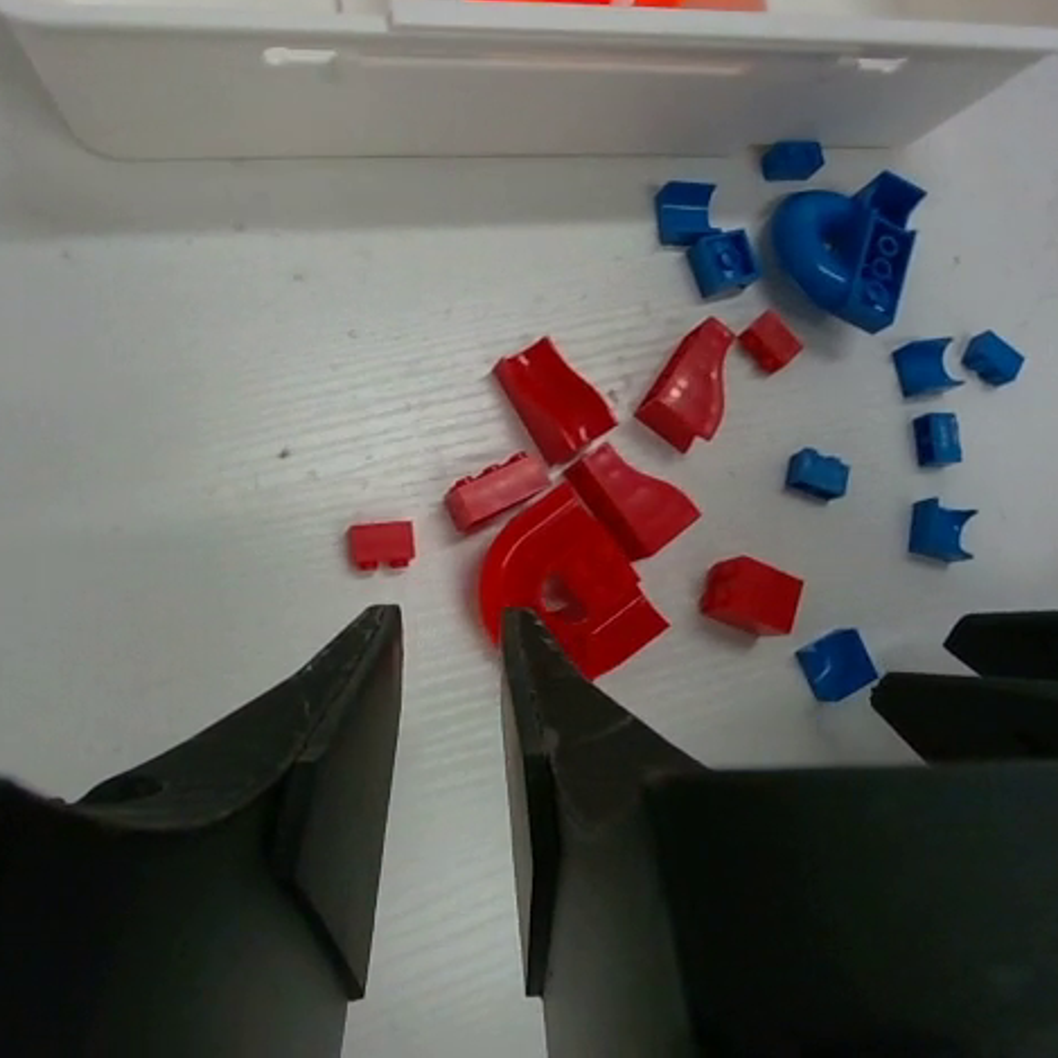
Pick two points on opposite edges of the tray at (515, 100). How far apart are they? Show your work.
True size ≈ 25.6 cm
Edges: (32, 67), (1029, 67)
Size in the image = 1029 - 32 = 997 px
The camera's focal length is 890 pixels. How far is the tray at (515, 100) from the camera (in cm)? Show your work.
Depth = focal length · true size / size in the image = 890 · 25.6 / 997 = 22.9 cm
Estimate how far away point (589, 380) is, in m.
0.25
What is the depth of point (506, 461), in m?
0.23
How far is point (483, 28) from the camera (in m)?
0.19
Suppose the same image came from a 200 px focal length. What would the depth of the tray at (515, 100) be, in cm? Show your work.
Depth = focal length · true size / size in the image = 200 · 25.6 / 997 = 5.1 cm
